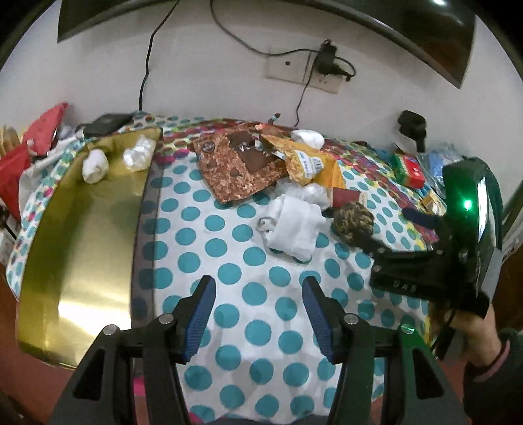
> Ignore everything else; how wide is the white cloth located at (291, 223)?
About 6.2 centimeters.
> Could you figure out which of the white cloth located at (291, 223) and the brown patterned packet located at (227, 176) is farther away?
The brown patterned packet, it's more distant.
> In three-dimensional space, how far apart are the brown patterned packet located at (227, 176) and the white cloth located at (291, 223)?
Estimated: 11.2 centimeters.
